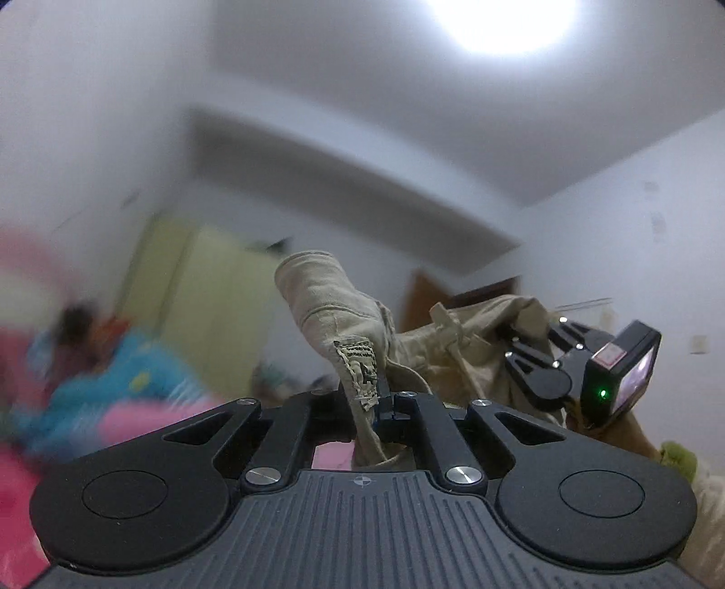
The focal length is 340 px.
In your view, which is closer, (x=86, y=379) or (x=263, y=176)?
(x=86, y=379)

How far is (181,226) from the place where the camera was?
6.446ft

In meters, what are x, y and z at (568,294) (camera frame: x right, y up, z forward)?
(1.263, 0.028, 1.856)

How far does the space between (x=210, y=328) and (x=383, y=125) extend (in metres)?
1.800

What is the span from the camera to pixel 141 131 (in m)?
1.321

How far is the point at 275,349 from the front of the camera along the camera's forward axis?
2400 millimetres

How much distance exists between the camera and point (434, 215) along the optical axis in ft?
8.656

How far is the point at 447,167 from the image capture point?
7.750 ft

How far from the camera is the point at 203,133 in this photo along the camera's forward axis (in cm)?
221.4

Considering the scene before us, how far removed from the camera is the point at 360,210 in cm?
285.1

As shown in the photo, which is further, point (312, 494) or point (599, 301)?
point (599, 301)

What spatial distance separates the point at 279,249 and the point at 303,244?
18.91 inches

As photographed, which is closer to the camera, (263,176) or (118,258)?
(118,258)

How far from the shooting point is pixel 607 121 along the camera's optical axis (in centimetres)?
150.3

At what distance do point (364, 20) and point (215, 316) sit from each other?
6.524 feet

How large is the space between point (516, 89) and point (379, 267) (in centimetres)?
177.7

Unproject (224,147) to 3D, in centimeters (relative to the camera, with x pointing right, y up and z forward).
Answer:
(-120.5, 129.8, 254.3)

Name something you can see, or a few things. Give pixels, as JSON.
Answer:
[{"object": "small woven label", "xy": [360, 369]}]
